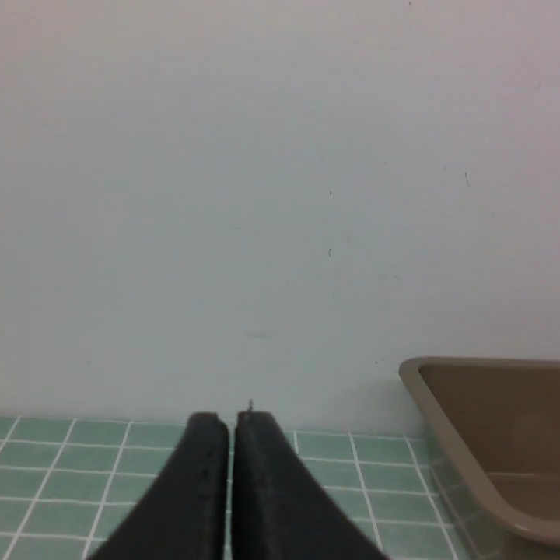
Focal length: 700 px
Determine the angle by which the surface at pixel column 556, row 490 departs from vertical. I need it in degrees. About 89°.
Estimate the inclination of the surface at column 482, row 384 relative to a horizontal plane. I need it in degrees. About 87°.
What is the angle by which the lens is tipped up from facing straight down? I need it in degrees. About 73°.
